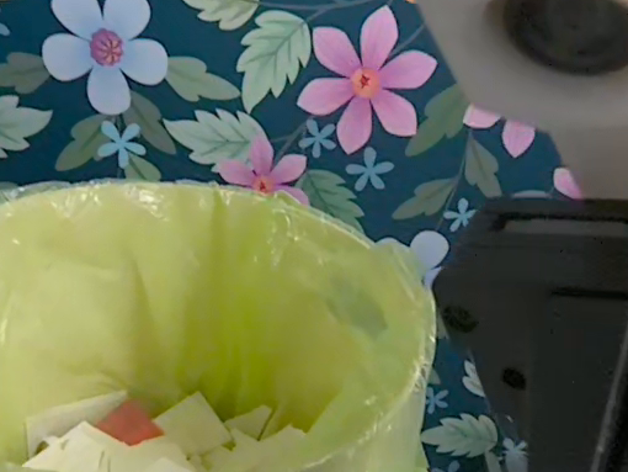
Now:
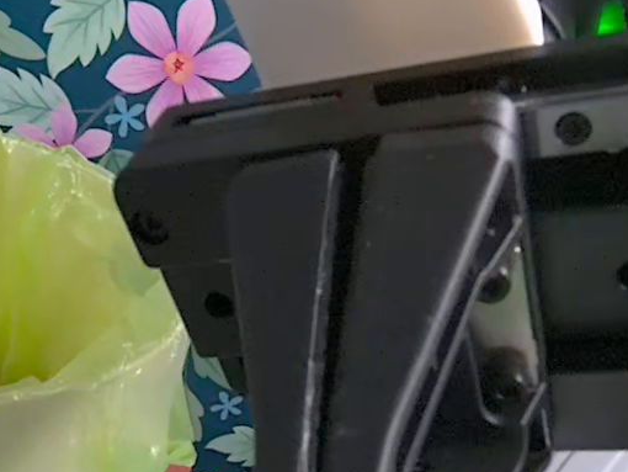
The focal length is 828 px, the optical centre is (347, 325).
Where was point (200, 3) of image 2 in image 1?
[381, 16]
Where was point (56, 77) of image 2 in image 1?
[251, 111]
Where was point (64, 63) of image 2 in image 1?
[257, 97]
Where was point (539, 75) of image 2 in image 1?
out of view
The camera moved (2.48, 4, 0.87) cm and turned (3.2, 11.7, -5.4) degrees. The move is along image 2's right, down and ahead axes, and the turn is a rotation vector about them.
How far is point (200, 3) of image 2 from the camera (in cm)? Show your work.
In image 1: (381, 16)
Lens distortion: small, but non-square pixels can throw off triangulation
Estimated depth ≈ 59.1 cm
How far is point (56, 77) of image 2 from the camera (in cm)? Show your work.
In image 1: (251, 111)
Lens distortion: small, but non-square pixels can throw off triangulation
Estimated depth ≈ 59.9 cm
